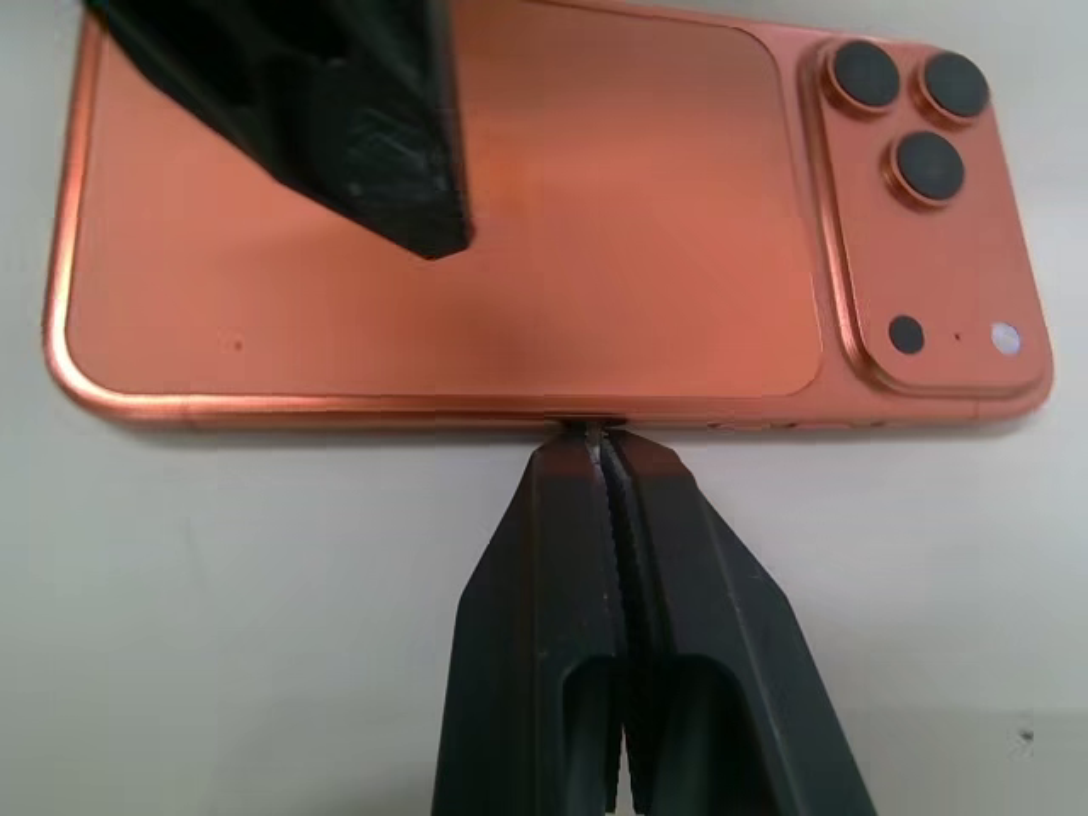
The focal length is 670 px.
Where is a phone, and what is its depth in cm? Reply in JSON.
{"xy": [750, 225], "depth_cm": 10.6}
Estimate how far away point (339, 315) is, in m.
0.09
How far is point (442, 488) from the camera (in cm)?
9.8
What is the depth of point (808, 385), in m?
0.10
